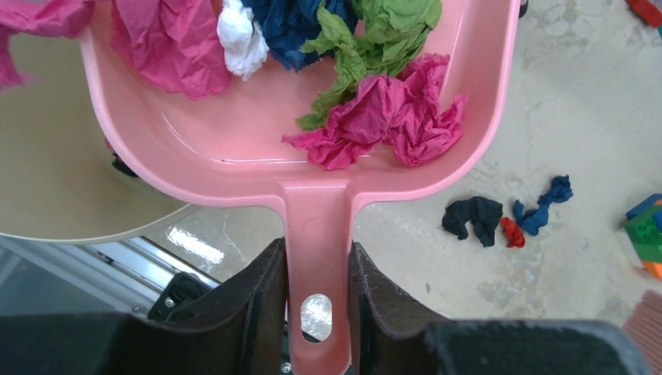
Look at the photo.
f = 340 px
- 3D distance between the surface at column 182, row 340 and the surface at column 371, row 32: 117 mm
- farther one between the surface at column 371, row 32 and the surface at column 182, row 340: the surface at column 371, row 32
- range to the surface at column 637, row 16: 537 mm
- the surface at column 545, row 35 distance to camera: 511 mm
